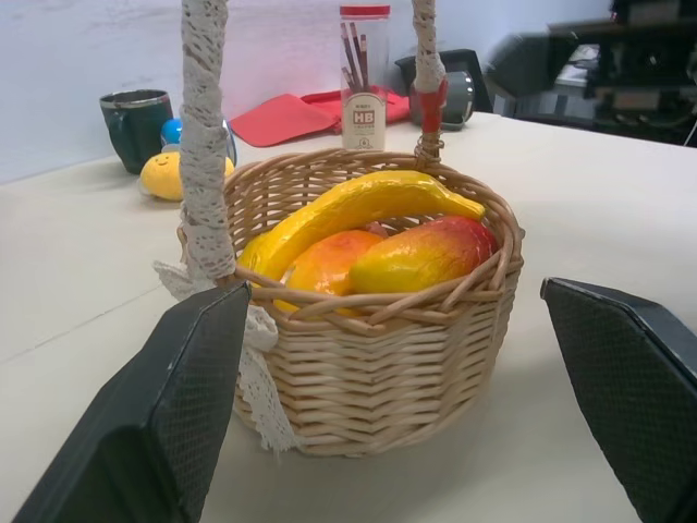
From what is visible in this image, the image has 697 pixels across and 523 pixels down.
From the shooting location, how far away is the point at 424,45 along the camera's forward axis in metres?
0.224

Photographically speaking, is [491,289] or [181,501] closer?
[181,501]

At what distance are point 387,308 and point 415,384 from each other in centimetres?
4.7

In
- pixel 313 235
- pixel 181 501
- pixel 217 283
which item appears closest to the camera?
pixel 181 501

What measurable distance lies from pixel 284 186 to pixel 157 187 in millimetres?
240

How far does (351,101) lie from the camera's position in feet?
1.867

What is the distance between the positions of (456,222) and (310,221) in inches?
3.42

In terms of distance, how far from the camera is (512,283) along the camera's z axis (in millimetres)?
203

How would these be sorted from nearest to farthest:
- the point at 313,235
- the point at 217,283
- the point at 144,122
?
the point at 217,283, the point at 313,235, the point at 144,122

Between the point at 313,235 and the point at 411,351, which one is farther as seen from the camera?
the point at 313,235

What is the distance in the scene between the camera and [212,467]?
7.4 centimetres

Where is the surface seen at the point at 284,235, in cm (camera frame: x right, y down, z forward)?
(-3.7, -1.7, 25.6)

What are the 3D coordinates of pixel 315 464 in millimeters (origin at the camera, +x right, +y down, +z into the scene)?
(-16, 100, 214)

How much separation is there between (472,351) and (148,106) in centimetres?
53.2

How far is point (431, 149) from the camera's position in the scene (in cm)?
29.1

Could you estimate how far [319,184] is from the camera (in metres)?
0.332

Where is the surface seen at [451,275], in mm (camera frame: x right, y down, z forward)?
(49, 5, 203)

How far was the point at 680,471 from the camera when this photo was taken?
6.1 cm

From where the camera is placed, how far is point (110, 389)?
0.199 feet

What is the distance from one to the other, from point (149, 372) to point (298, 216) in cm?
21.0

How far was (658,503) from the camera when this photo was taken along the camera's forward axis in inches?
2.55

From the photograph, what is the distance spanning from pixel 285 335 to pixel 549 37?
7.05 inches
